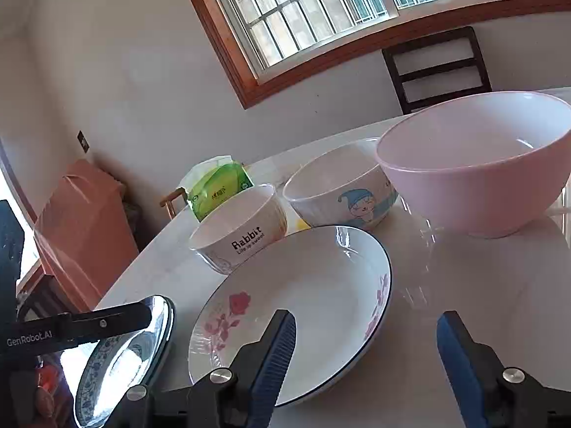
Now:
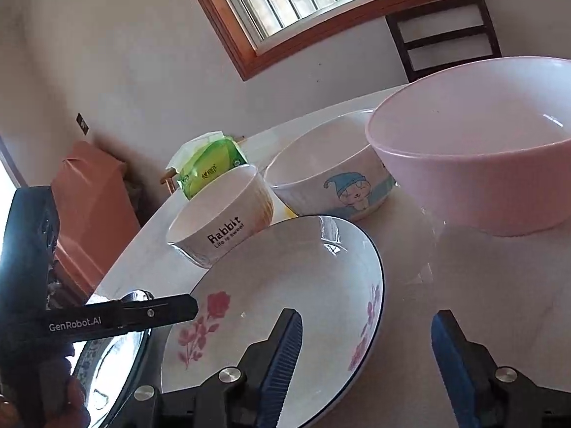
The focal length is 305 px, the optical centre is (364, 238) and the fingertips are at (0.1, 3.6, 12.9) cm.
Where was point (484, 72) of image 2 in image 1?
[471, 105]
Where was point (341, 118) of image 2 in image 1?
[348, 146]
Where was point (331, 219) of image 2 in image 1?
[345, 228]
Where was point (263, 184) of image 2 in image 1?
[279, 200]
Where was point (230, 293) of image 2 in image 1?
[250, 293]
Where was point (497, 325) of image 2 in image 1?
[487, 311]
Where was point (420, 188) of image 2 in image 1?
[423, 197]
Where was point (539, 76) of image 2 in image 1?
[514, 107]
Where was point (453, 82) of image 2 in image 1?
[446, 114]
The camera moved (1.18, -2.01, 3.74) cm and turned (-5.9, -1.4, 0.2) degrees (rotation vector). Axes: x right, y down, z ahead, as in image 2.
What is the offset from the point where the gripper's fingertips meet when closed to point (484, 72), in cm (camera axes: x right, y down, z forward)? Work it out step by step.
Same point in image 1: (471, 105)
Lens distortion: too large to triangulate
Estimated depth ~ 18.3 cm
Right of the camera ~ 8.6 cm
Down from the camera ~ -12.0 cm
From the fingertips = (right, down, depth) - fingertips = (8.6, -12.0, 18.3) - (0.1, 3.6, 12.9) = (8.5, -15.6, 5.4) cm
Between the fingers? no
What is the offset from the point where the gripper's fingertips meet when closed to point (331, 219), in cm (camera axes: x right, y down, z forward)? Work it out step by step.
Same point in image 1: (345, 228)
Lens distortion: small
Without the rotation = (345, 228) rotated by (5.9, 1.4, -0.2) degrees = (352, 196)
Parallax in y = 196 - 219 = -23 px
Pixels from centre = 196 - 238 = -42 px
Depth = (focal length * move down - pixels from centre * move ahead) / parallax = (305 * (-2.01) - (-42) * 3.74) / (-23) = (-613.05 - (-157.08)) / (-23) = -455.97 / (-23) = 19.8 cm
Right of the camera = (x - centre x) * depth / focal length = (331 - 364) * 19.8 / 305 = -2.1 cm
Down from the camera = (y - centre y) * depth / focal length = (219 - 238) * 19.8 / 305 = -1.2 cm
From the fingertips = (right, down, depth) - fingertips = (-2.1, -1.2, 19.8) - (0.1, 3.6, 12.9) = (-2.2, -4.8, 6.9) cm
Between the fingers? no
